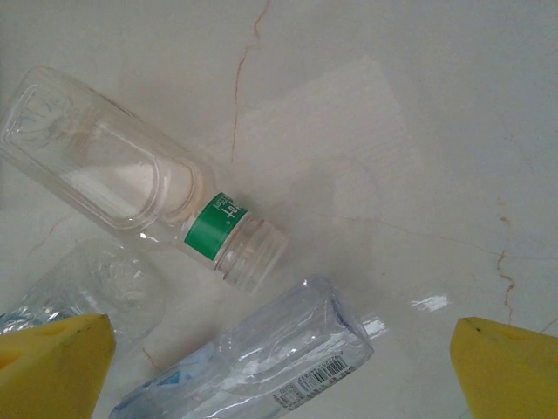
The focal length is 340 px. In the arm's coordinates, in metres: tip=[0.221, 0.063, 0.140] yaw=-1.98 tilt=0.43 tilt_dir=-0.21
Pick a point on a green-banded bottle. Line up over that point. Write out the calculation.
Green-banded bottle: pixel (132, 187)
Going straight down, the gripper lands at: (298, 254)
Offset right in the picture ≈ -0.082 m
Offset up in the picture ≈ 0.042 m
Picture right, in the arm's axes = (cos(yaw), sin(yaw)) = (cos(-1.98), sin(-1.98)) = (-0.398, -0.917)
Picture up, in the arm's axes = (-sin(yaw), cos(yaw)) = (0.917, -0.398)
Move = offset right × picture right + offset up × picture up = -0.082 × (-0.398, -0.917) + 0.042 × (0.917, -0.398) = (0.071, 0.058) m
Goal = tip + move = (0.221, 0.063) + (0.071, 0.058) = (0.292, 0.121) m
Length of the move = √(0.071² + 0.058²) = 0.092 m
Lined up before moving (within 0.02 m)? 0.092 ≥ 0.02, so no
